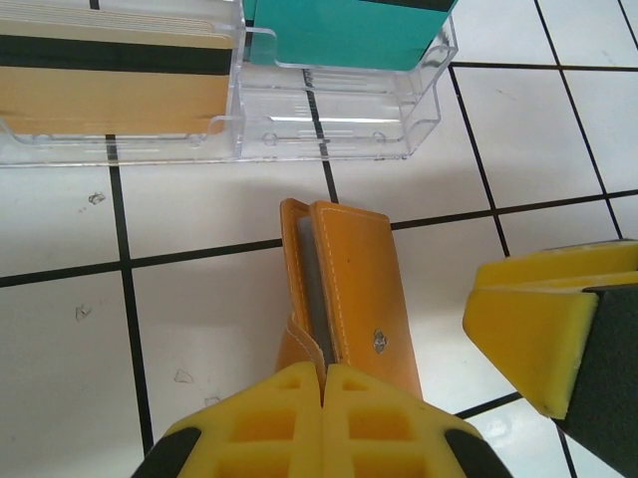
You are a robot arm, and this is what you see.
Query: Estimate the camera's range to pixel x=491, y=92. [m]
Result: 0.256 m.
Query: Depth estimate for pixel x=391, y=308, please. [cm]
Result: 16.7 cm.
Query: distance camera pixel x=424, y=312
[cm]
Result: 20.2 cm.
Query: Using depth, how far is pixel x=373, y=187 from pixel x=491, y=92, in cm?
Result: 11.9 cm.
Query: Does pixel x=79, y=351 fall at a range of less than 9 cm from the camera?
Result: No.
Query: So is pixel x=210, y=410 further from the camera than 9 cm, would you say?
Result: No.
